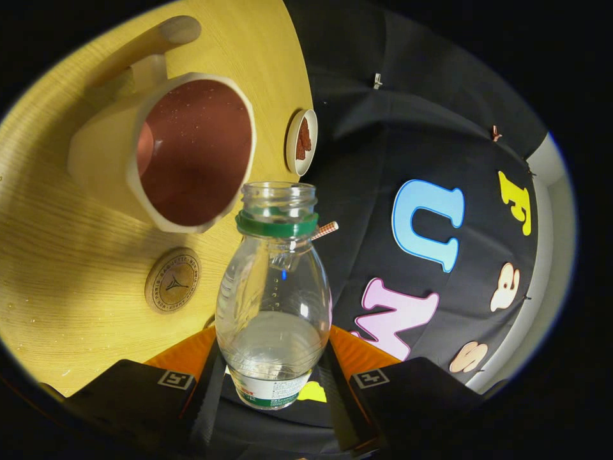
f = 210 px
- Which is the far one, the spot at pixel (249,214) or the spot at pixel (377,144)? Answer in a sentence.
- From the camera's viewpoint, the farther of the spot at pixel (249,214) and the spot at pixel (377,144) is the spot at pixel (377,144).
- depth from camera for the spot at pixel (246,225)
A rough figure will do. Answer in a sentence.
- The spot at pixel (246,225) appears at a camera distance of 79 millimetres.
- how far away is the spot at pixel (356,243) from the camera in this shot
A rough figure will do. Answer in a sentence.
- Measured from the camera, the spot at pixel (356,243) is 661 millimetres away.
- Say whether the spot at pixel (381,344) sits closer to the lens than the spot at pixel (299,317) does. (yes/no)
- No.
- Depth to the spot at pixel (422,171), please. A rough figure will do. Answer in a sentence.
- Along the camera's viewing axis, the spot at pixel (422,171) is 710 millimetres out.
